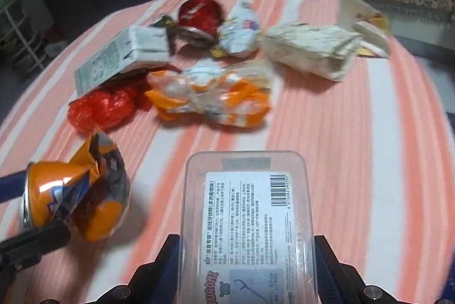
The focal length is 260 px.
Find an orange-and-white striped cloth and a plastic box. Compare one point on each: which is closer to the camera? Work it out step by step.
Orange-and-white striped cloth: at (374, 139), depth ≈ 19.3 cm
Plastic box: at (246, 267), depth ≈ 9.5 cm
Comparison: 9.5 < 19.3
Answer: plastic box
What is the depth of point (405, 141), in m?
0.186
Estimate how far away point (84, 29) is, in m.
1.090
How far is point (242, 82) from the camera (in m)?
0.200
